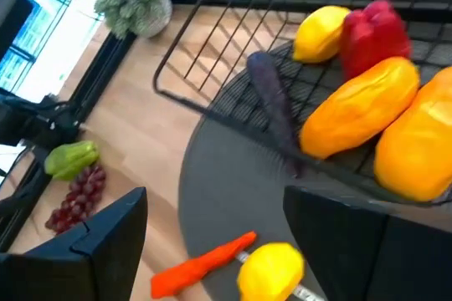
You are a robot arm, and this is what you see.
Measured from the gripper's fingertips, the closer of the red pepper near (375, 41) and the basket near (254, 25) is the red pepper.
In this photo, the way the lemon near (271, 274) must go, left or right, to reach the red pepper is right.
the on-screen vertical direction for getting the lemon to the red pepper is up
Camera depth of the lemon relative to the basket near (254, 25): closer.
